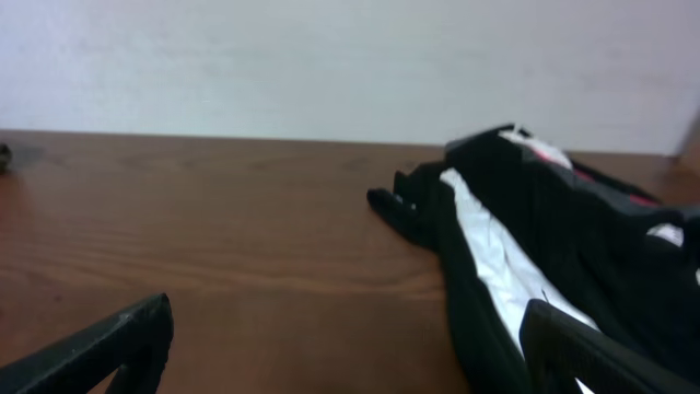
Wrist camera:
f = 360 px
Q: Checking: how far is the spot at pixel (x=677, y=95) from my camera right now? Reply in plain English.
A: The distance from the camera to the spot at pixel (x=677, y=95) is 22.2 inches.
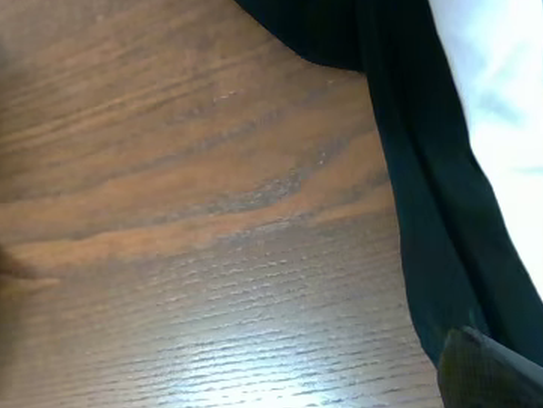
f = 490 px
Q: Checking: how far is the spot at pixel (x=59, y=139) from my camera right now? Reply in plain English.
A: The distance from the camera to the spot at pixel (x=59, y=139) is 10.1 inches.
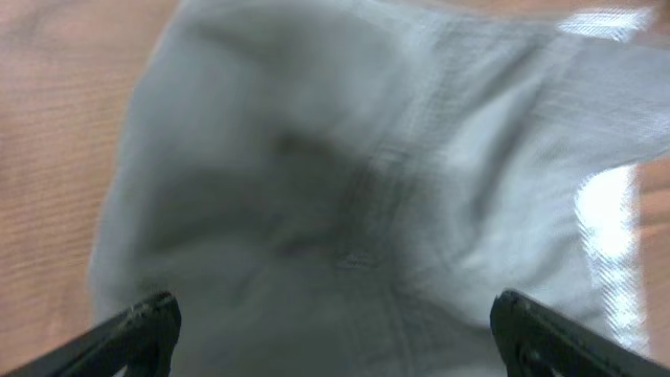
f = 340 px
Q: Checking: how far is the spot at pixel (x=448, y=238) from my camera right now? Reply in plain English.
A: The distance from the camera to the spot at pixel (x=448, y=238) is 8.2 inches.
